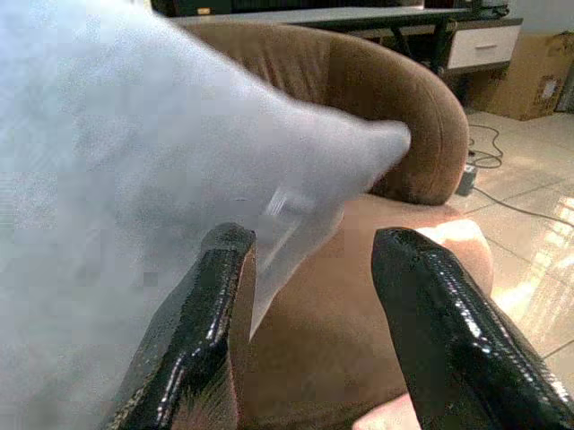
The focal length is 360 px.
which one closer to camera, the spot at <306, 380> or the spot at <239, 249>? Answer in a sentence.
The nearer one is the spot at <239, 249>.

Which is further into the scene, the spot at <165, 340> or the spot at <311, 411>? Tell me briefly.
Farther: the spot at <311, 411>

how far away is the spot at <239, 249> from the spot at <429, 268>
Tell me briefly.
Best guess: 1.6 inches.

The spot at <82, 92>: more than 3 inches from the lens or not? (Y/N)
Y

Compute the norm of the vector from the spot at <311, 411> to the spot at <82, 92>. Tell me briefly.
Approximately 15.8 inches.

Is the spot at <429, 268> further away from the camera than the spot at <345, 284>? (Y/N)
N

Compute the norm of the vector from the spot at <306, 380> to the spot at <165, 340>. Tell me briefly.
Approximately 16.3 inches.

